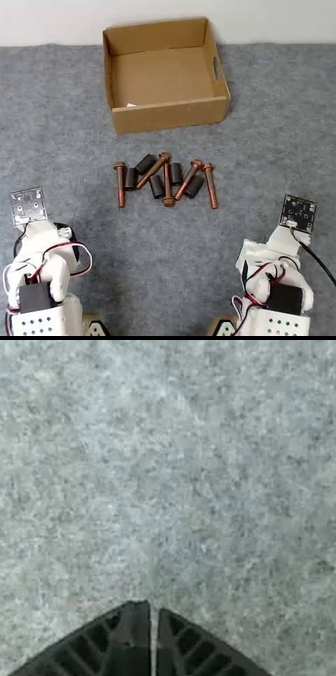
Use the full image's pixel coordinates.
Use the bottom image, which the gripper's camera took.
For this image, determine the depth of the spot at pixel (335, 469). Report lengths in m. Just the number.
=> 0.139
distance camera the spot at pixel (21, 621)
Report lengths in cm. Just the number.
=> 14.4
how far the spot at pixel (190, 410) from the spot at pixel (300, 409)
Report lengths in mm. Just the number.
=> 23
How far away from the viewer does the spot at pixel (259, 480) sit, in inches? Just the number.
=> 5.5
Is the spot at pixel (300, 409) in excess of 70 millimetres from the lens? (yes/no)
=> yes
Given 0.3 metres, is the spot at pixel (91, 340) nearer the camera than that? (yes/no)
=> yes
